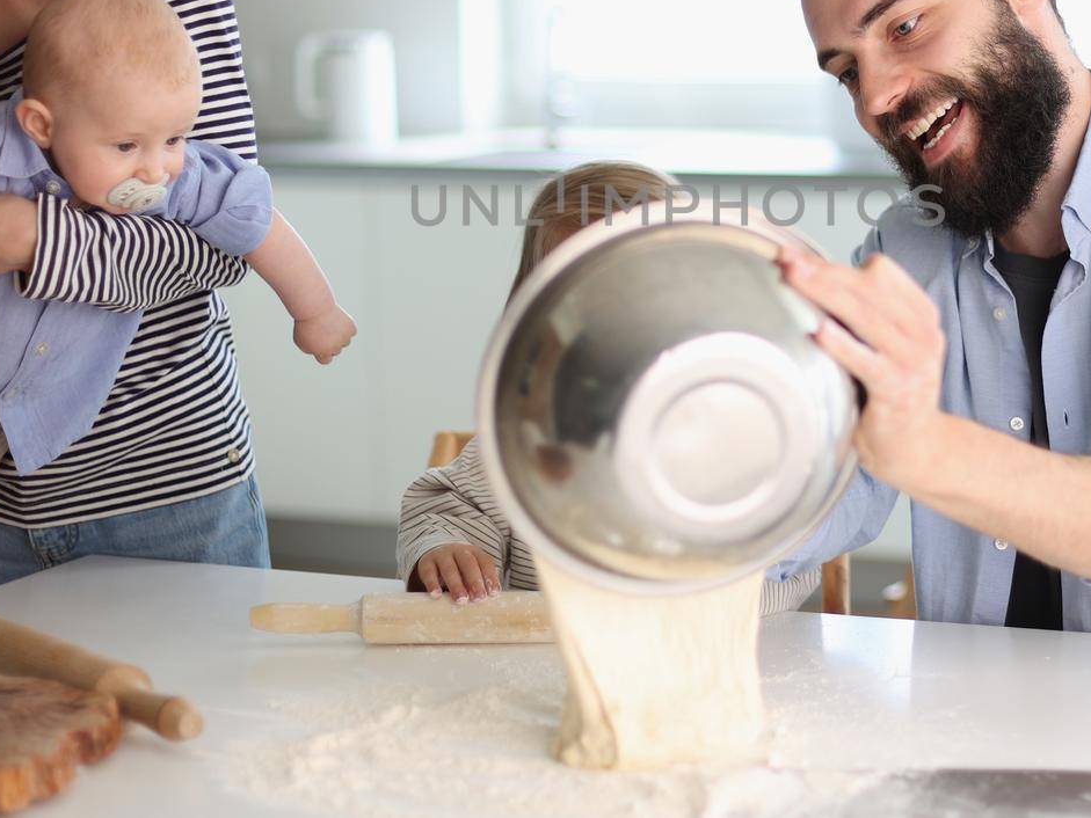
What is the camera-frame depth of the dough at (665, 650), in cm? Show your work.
Opposite edges: (540, 584), (763, 584)
Physical size across the line of sight: about 13.6 cm
Apparent size = 763 - 540 = 223 px
Focal length: about 1720 px
Depth = focal length * physical size / apparent size = 1720 * 13.6 / 223 = 104.9 cm
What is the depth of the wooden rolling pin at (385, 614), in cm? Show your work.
Opposite edges: (250, 622), (550, 618)
Physical size across the line of sight: about 22.1 cm
Apparent size = sqrt((550 - 250)^2 + (622 - 618)^2) = 300 px
Depth = focal length * physical size / apparent size = 1720 * 22.1 / 300 = 126.7 cm
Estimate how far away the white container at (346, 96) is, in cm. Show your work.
Opposite edges: (346, 30), (346, 145)
Physical size across the line of sight: about 24.6 cm
Apparent size = 145 - 30 = 115 px
Depth = focal length * physical size / apparent size = 1720 * 24.6 / 115 = 367.9 cm
